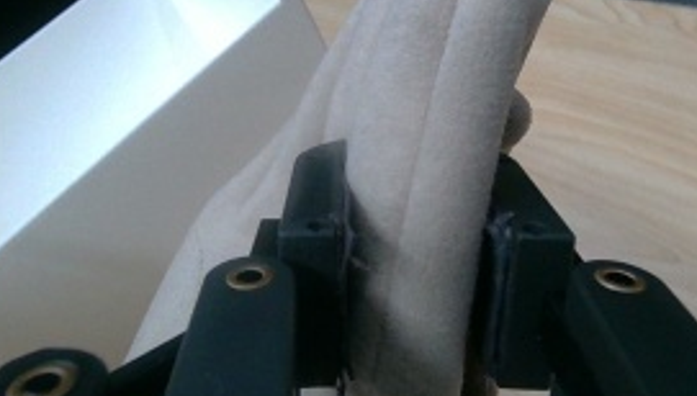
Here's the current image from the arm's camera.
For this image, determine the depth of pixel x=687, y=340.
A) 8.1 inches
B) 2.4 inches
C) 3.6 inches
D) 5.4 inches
B
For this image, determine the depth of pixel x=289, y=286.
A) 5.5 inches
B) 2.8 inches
B
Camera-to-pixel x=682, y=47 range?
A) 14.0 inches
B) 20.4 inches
A
